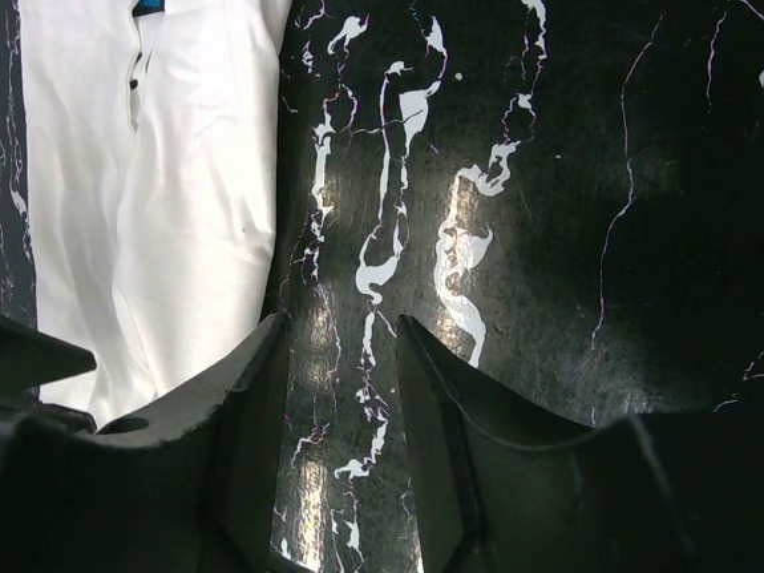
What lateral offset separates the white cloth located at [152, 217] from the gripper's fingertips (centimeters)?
Left: 10.6 centimeters.
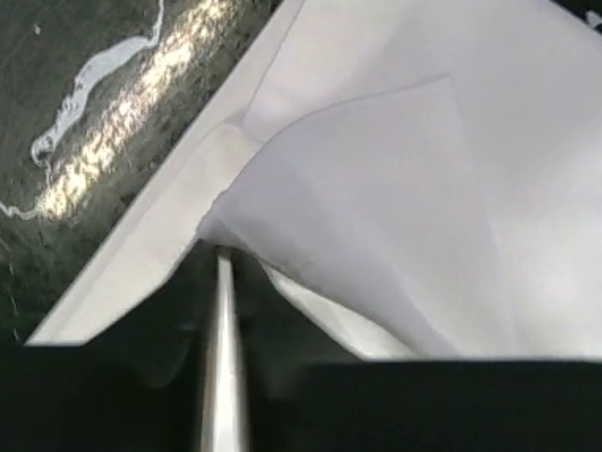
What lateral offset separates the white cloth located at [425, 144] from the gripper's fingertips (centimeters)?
Right: 4.8 centimeters.
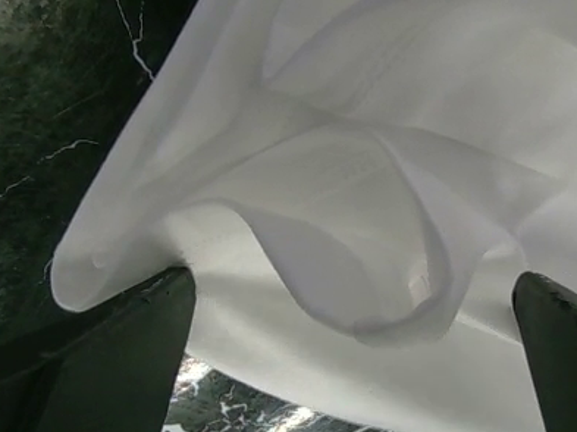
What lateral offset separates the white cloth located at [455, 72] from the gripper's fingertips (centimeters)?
Right: 2.3 centimeters.
